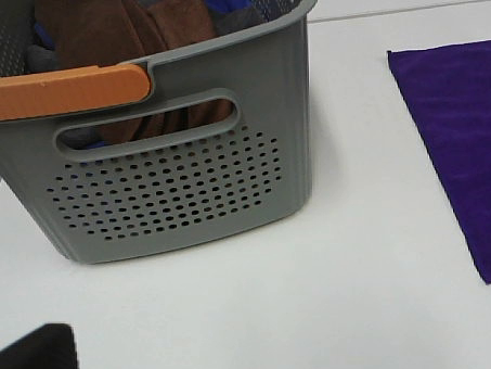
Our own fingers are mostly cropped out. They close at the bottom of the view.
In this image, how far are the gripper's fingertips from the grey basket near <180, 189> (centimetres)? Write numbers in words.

Thirty centimetres.

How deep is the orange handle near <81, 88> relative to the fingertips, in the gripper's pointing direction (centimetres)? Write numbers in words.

Twenty-two centimetres.

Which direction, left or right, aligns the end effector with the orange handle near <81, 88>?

Left.

